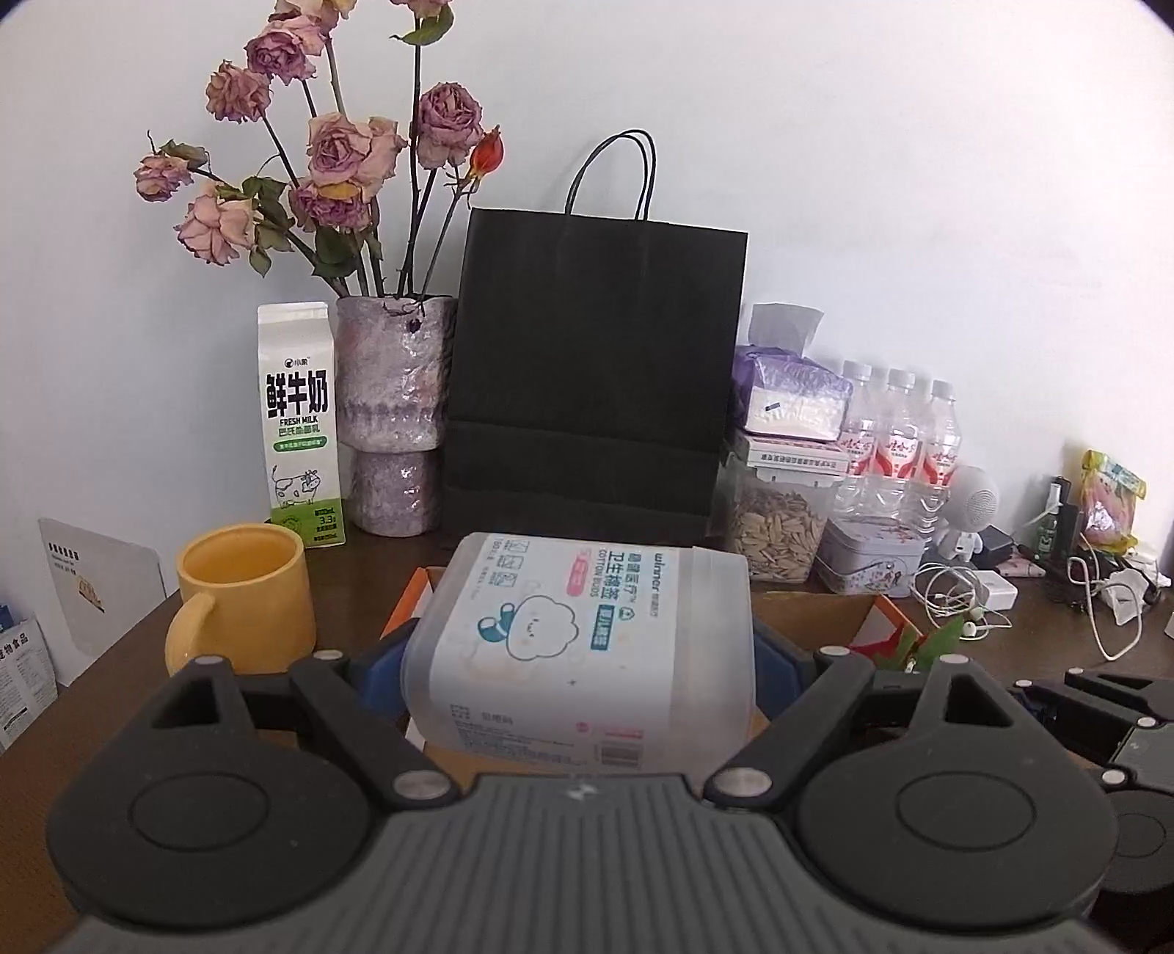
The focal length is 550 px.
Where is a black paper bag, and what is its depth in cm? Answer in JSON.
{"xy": [593, 349], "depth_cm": 47.6}
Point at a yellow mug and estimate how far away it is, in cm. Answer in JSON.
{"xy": [246, 610], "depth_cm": 28.8}
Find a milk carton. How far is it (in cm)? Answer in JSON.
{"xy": [295, 343], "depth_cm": 42.9}
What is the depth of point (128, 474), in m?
0.657
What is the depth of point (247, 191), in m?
0.385
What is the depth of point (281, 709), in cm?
8.1
